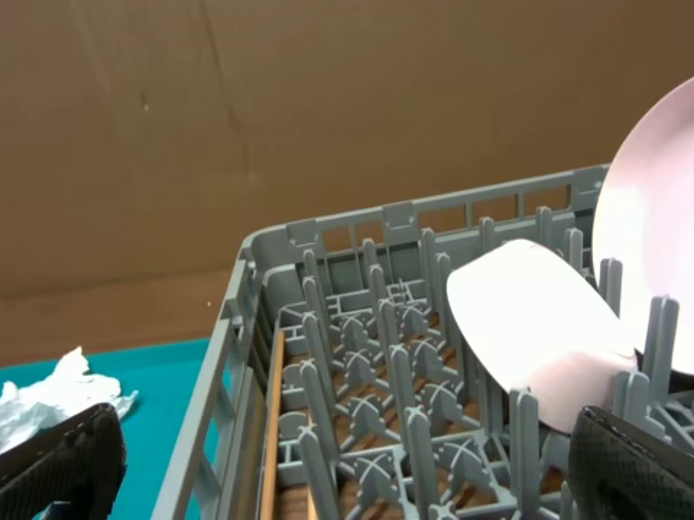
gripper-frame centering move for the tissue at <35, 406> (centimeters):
25.4 to the left, then 19.7 down
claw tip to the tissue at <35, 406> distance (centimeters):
39.0
